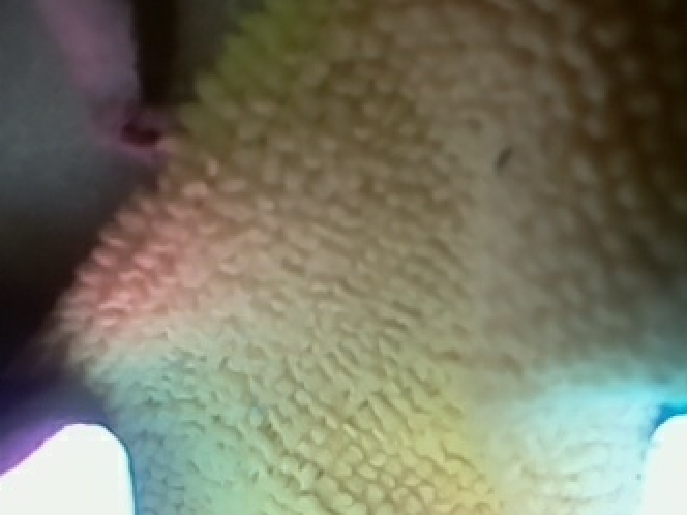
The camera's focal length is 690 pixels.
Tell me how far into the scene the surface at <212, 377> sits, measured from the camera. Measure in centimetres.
6.2 centimetres
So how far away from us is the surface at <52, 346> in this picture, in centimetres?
6.2 centimetres
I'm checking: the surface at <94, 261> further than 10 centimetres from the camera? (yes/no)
No
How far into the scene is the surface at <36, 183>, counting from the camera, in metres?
0.057 metres
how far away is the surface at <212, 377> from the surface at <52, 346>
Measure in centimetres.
1.5 centimetres
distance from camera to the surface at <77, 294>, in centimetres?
6.0 centimetres
